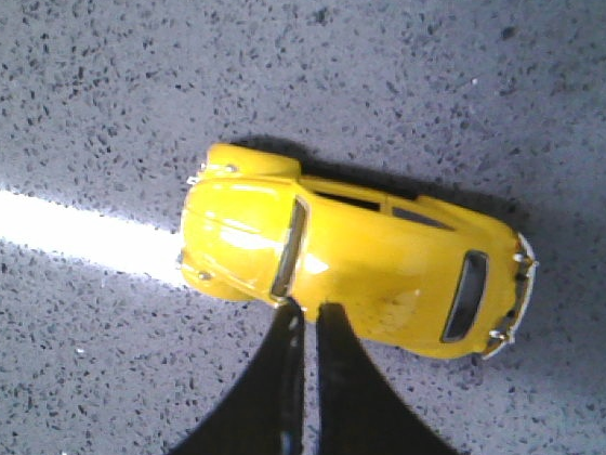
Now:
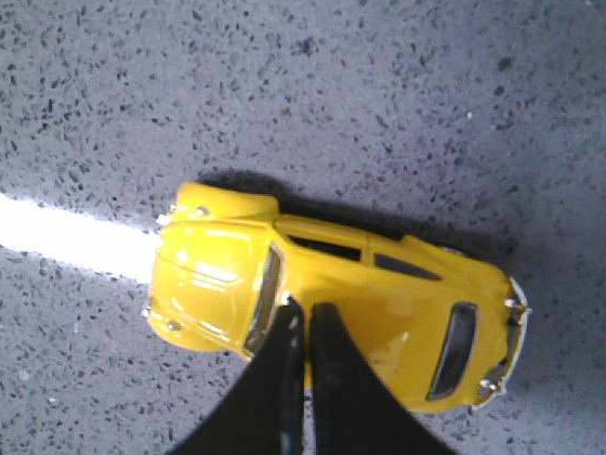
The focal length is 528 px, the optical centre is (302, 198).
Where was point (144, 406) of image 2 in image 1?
[167, 357]
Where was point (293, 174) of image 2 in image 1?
[308, 138]
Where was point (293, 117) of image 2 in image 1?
[309, 84]
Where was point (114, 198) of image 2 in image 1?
[140, 160]
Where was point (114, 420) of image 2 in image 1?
[138, 370]
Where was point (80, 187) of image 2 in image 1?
[108, 150]
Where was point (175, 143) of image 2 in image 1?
[198, 108]
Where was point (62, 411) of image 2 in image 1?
[89, 361]
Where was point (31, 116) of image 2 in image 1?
[63, 82]
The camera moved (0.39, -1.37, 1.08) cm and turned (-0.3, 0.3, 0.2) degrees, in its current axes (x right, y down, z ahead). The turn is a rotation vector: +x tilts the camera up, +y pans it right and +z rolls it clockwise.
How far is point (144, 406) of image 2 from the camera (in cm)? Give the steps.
In image 1: (167, 357)
Lens distortion: small
Without the rotation = (167, 357) rotated by (0.3, -0.3, -0.2) degrees = (165, 355)
Disparity in y = 355 - 406 = -51 px
Pixels from centre = 355 - 198 = 157 px
Depth = (focal length · move down - pixels from centre · move ahead) / disparity = (528 · (-1.37) - 157 · 1.08) / (-51) = (-723.36 - 169.56) / (-51) = -892.92 / (-51) = 17.5 cm
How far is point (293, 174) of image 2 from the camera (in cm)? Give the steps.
In image 1: (308, 138)
Lens distortion: small
Without the rotation = (308, 138) rotated by (0.3, -0.3, -0.2) degrees = (305, 135)
Disparity in y = 135 - 174 = -39 px
Pixels from centre = 135 - 198 = -63 px
Depth = (focal length · move down - pixels from centre · move ahead) / disparity = (528 · (-1.37) - (-63) · 1.08) / (-39) = (-723.36 - (-68.04)) / (-39) = -655.32 / (-39) = 16.8 cm
